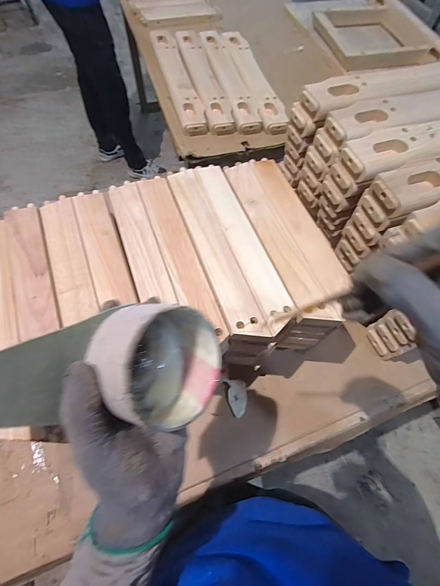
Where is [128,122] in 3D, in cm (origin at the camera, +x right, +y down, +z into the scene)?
(-46.6, -86.8, 152.3)

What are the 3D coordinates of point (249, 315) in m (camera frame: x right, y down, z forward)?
(0.036, 0.028, 0.365)

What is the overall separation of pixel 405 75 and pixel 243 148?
1.230ft

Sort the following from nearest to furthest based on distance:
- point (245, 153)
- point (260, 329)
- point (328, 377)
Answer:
1. point (260, 329)
2. point (328, 377)
3. point (245, 153)

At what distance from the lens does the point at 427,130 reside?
46.8 cm

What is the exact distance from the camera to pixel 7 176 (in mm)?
1694

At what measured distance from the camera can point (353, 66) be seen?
3.061 feet

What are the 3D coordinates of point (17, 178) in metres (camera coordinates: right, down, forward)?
(-1.148, -0.647, 1.692)

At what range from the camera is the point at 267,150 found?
2.629 ft

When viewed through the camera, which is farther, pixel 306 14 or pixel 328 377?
pixel 306 14

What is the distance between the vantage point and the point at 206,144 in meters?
0.769

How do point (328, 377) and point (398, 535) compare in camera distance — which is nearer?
point (328, 377)

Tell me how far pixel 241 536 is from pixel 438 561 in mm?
1227

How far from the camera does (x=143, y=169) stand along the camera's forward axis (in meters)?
1.699

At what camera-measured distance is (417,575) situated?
40.00 inches

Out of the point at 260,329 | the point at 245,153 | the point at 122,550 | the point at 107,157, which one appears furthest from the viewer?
the point at 107,157

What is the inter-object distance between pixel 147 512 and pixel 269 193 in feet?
1.357

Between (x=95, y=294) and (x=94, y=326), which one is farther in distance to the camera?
(x=95, y=294)

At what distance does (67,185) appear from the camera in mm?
1698

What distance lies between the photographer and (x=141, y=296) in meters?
0.371

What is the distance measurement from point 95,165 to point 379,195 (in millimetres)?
1759

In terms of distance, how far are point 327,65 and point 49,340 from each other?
1178mm

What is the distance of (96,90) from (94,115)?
0.213 meters
